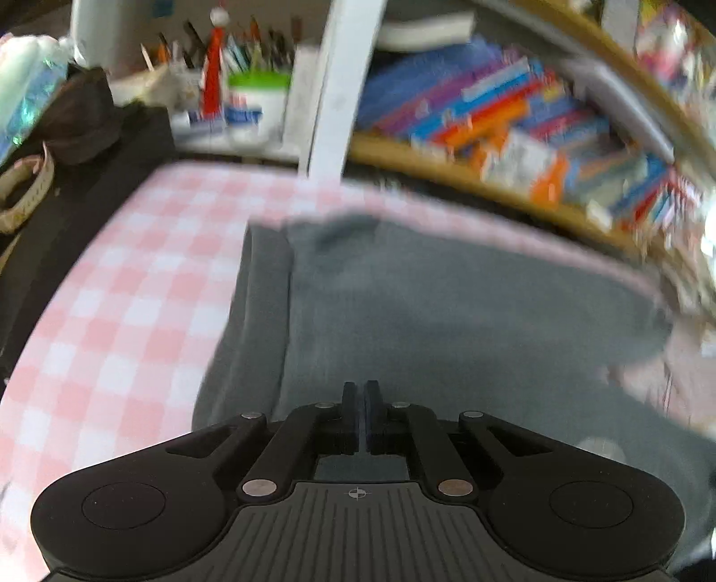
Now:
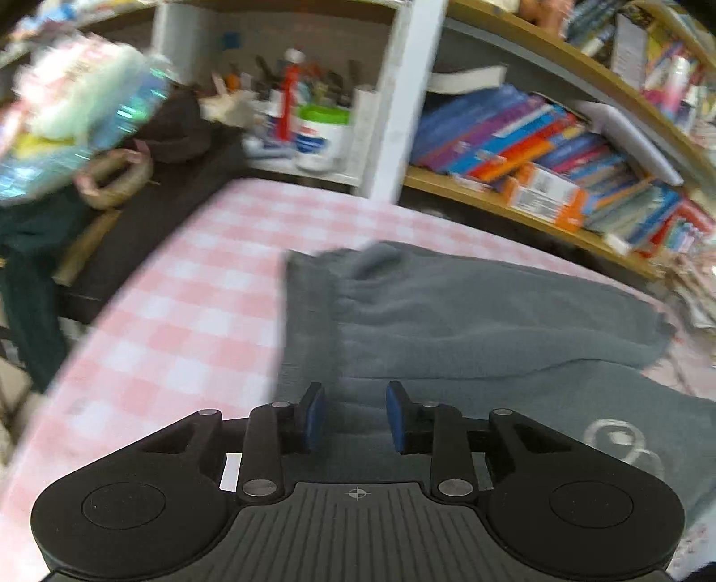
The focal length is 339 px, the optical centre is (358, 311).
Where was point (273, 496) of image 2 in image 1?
on the gripper
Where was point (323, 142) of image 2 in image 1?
[260, 113]
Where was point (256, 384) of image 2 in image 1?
hidden
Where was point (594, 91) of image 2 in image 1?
[579, 49]
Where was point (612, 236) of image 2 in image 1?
[594, 211]
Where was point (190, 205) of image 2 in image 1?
[99, 212]
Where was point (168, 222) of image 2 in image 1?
[71, 240]
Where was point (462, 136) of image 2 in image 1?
[423, 99]
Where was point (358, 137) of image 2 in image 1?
[298, 104]
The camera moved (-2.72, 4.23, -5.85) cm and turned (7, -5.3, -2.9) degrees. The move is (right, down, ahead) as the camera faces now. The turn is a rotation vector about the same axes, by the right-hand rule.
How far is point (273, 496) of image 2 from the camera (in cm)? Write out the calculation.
Match in image 1: it moves with the camera, so can't triangulate
Depth by eye: about 5.8 cm
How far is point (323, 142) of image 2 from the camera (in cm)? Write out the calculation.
Match in image 1: (260, 113)
Lens distortion: too large to triangulate
Depth by eye: about 44.1 cm
